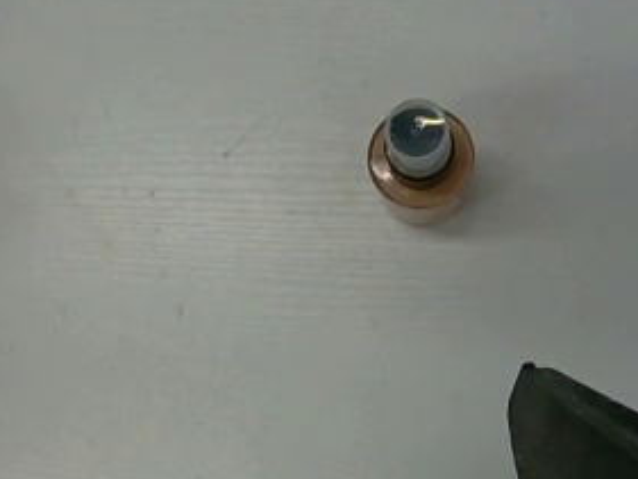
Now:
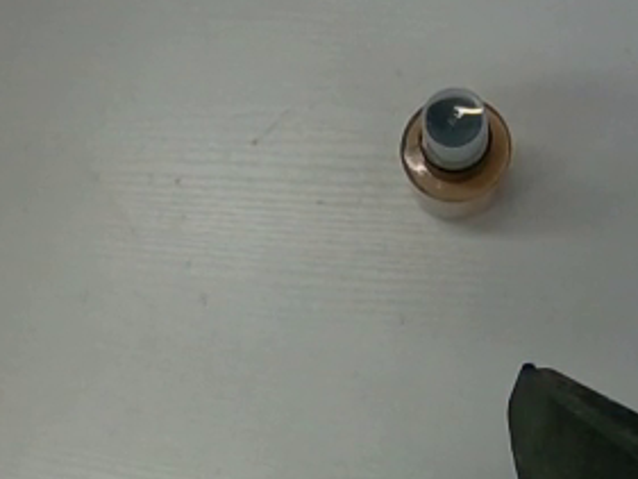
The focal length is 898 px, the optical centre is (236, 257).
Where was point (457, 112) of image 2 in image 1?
[419, 123]
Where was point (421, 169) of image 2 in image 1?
[387, 177]
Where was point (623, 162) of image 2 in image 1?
[584, 165]
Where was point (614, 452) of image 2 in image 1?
on the gripper
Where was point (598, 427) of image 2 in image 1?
on the gripper
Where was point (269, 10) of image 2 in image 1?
[236, 24]
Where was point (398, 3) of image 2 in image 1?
[362, 15]
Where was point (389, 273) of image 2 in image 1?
[361, 279]
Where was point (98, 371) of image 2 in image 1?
[78, 383]
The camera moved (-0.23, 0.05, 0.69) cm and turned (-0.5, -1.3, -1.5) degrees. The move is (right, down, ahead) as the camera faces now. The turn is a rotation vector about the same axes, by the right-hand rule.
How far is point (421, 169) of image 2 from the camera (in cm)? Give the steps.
Match in image 1: (387, 177)
Lens distortion: small
With the camera's turn undone = (387, 177) rotated by (0.5, 1.3, 1.5) degrees = (410, 173)
Disparity in x = 410 − 421 = -11 px
Pixels from centre = 410 − 236 = 174 px
Depth = (focal length × move right − pixels from centre × move ahead) ÷ disparity = (898 × (-0.23) − 174 × 0.69) ÷ (-11) = (-206.54 − 120.06) ÷ (-11) = -326.6 ÷ (-11) = 29.7 cm
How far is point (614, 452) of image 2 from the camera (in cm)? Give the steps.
Match in image 1: it moves with the camera, so can't triangulate
Depth by eye ≈ 10.5 cm
